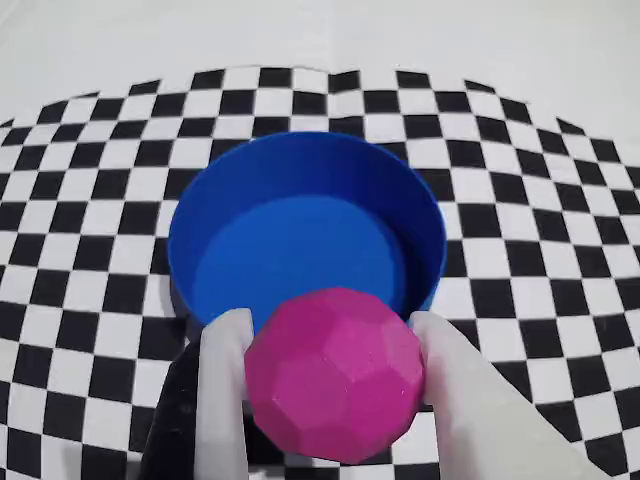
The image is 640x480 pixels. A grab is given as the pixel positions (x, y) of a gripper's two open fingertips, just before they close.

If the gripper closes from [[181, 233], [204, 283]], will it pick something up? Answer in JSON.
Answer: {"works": false, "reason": "finger_hits_object"}

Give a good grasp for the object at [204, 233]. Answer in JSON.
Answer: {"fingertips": [[161, 256], [224, 258]]}

